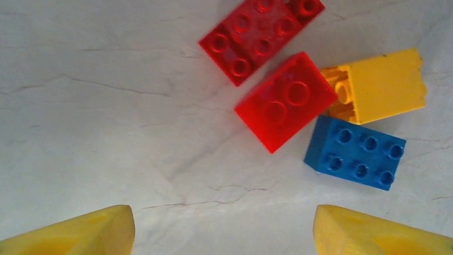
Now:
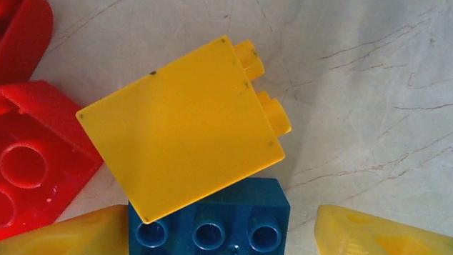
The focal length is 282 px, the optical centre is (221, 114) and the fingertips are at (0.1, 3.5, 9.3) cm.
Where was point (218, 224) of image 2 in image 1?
[376, 139]
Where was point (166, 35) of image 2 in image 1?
[351, 43]
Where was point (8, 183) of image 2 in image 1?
[287, 101]
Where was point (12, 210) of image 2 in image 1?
[283, 115]
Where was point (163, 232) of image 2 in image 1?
[350, 137]
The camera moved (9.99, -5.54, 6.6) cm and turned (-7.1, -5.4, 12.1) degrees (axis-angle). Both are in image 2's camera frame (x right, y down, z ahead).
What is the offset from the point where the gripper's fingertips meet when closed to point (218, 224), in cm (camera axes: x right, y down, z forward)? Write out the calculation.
Match in image 1: (376, 139)
Lens distortion: small
Corrected for the turn = (376, 139) rotated by (7.1, 5.4, -12.1) degrees = (411, 67)
Disparity in x = 411 - 218 = 193 px
Pixels from centre = 411 - 221 = 190 px
Depth = (focal length * move right - pixels from centre * move ahead) / disparity = (282 * 9.99 - 190 * 6.6) / 193 = (2817.18 - 1254) / 193 = 1563.18 / 193 = 8.1 cm
Right of the camera = (x - centre x) * depth / focal length = (218 - 221) * 8.1 / 282 = -0.1 cm
Down from the camera = (y - centre y) * depth / focal length = (224 - 114) * 8.1 / 282 = 3.2 cm
From the fingertips = (right, down, depth) - fingertips = (-0.1, 3.2, 8.1) - (0.1, 3.5, 9.3) = (-0.2, -0.3, -1.2) cm
Between the fingers? yes
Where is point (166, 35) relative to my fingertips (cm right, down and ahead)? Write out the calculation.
Match in image 1: (351, 43)
Lens distortion: small
Corrected for the turn = (351, 43) rotated by (7.1, 5.4, -12.1) degrees = (368, -32)
Disparity in x = 368 - 166 = 202 px
Pixels from centre = 368 - 221 = 147 px
Depth = (focal length * move right - pixels from centre * move ahead) / disparity = (282 * 9.99 - 147 * 6.6) / 202 = (2817.18 - 970.2) / 202 = 1846.98 / 202 = 9.1 cm
Right of the camera = (x - centre x) * depth / focal length = (166 - 221) * 9.1 / 282 = -1.8 cm
Down from the camera = (y - centre y) * depth / focal length = (35 - 114) * 9.1 / 282 = -2.5 cm
From the fingertips = (right, down, depth) - fingertips = (-1.8, -2.5, 9.1) - (0.1, 3.5, 9.3) = (-1.9, -6.0, -0.2) cm
Between the fingers? no
